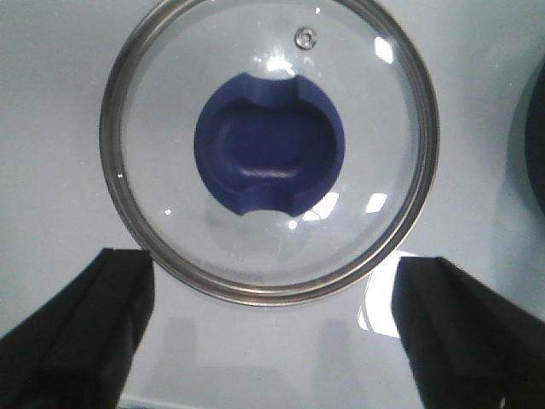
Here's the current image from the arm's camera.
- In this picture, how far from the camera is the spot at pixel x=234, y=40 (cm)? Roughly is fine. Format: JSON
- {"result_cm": 21}
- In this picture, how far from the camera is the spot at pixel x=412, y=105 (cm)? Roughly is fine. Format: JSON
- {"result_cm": 22}
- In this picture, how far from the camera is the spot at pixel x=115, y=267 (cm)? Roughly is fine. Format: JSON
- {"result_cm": 10}
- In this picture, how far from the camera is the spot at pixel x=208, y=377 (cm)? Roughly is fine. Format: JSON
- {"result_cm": 24}
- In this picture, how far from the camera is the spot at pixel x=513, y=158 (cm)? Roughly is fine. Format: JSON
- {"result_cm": 22}
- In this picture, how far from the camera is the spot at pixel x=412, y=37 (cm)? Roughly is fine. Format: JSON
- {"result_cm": 21}
